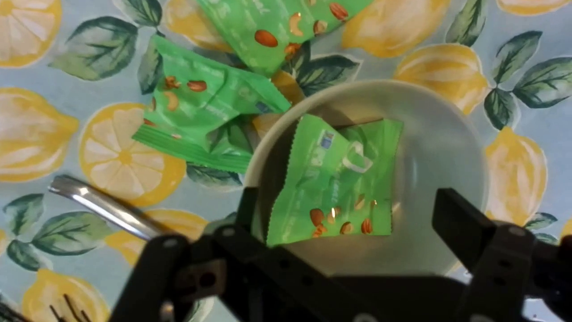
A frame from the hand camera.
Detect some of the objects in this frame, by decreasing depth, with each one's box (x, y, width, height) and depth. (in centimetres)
silver metal utensil: [48, 175, 113, 65]; 24.4 cm
white bowl: [245, 80, 243, 195]; 21.4 cm
green snack packet: [267, 115, 136, 131]; 20.7 cm
green snack packet: [198, 0, 175, 76]; 20.5 cm
green snack packet: [133, 36, 157, 137]; 20.0 cm

